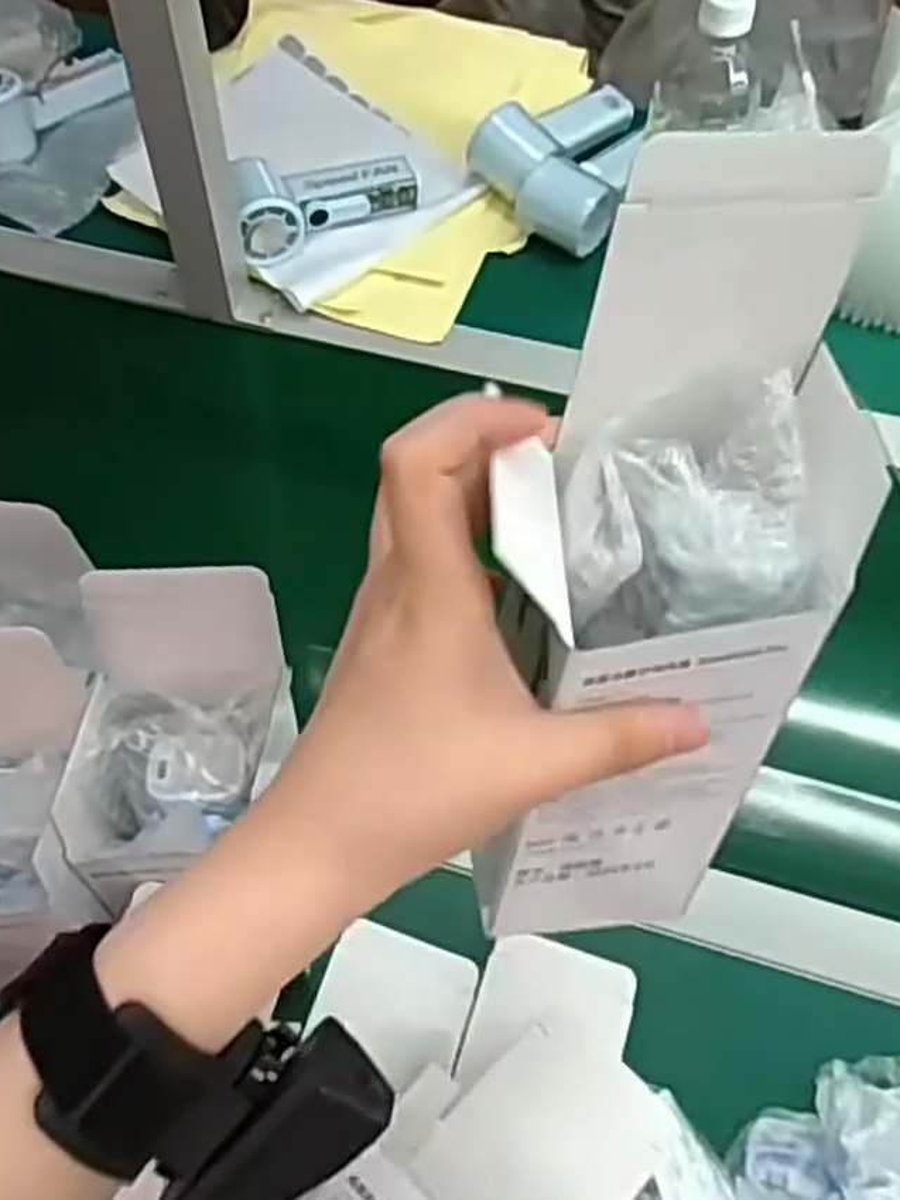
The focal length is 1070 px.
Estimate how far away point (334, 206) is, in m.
0.782
